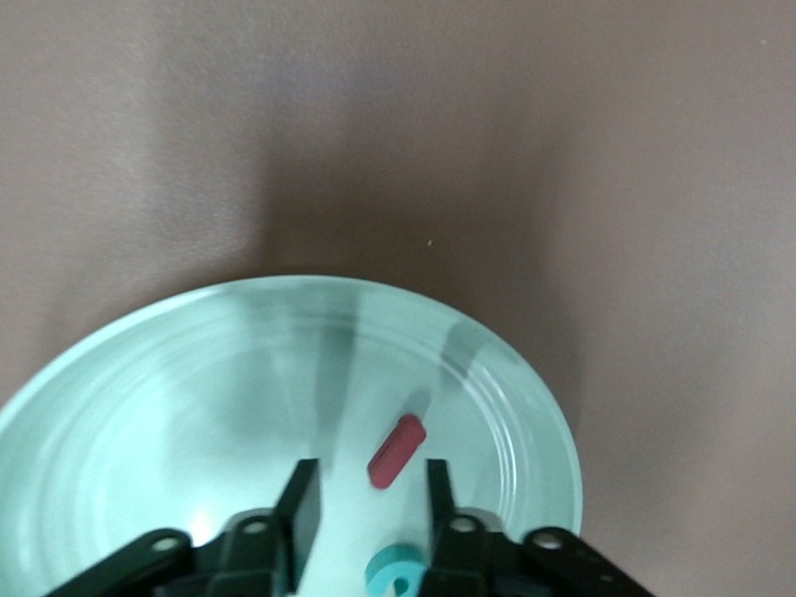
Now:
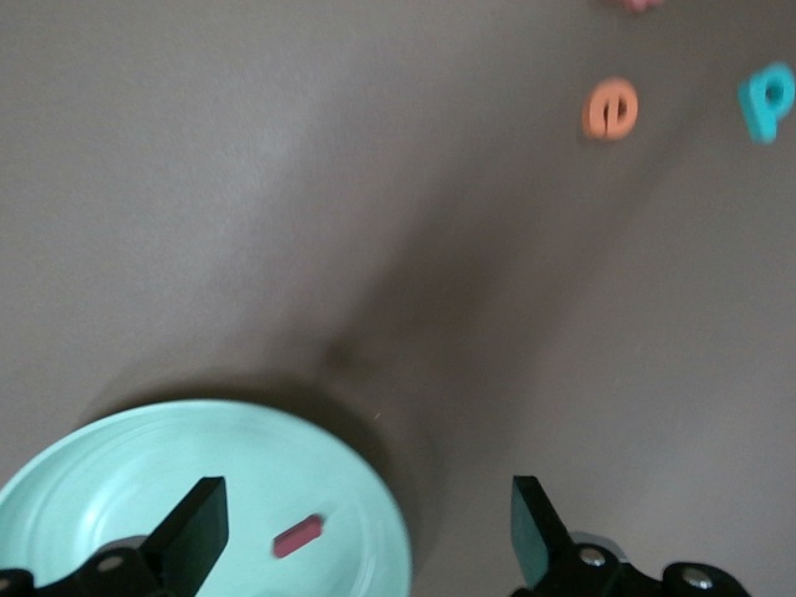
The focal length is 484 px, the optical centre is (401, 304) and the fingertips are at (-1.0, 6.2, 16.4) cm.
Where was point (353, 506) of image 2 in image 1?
[453, 381]
